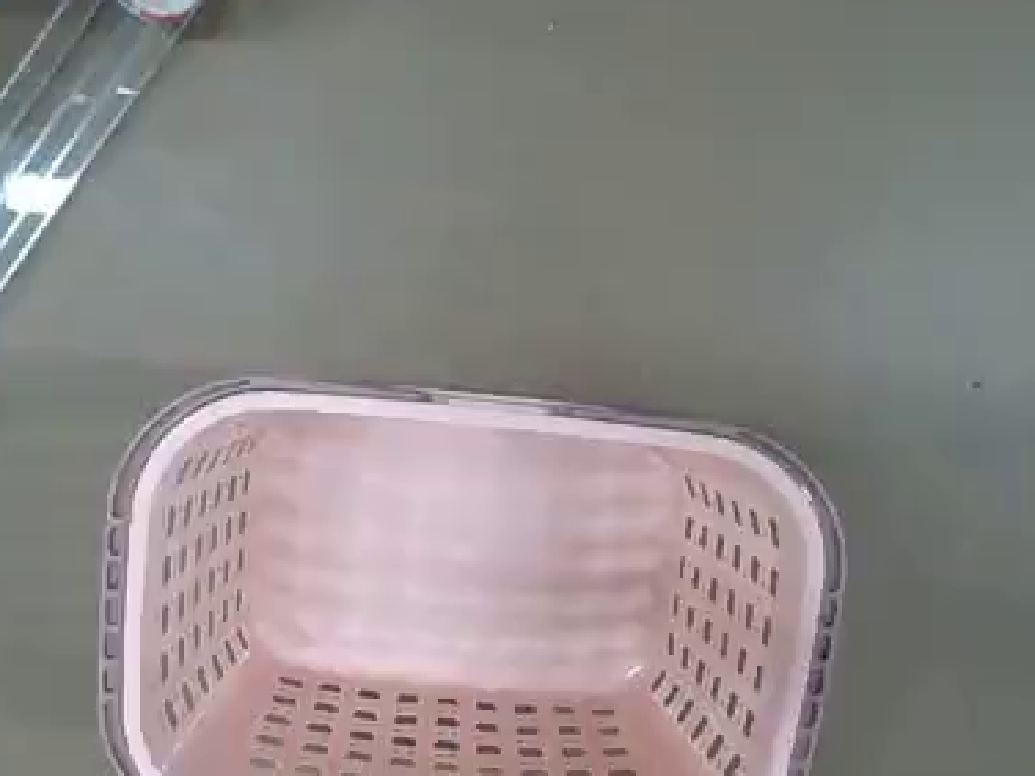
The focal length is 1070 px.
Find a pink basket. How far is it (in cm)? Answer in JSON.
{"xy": [422, 623], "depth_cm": 61.2}
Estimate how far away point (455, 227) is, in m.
0.57
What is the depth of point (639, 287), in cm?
58.0
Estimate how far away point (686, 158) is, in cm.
56.7
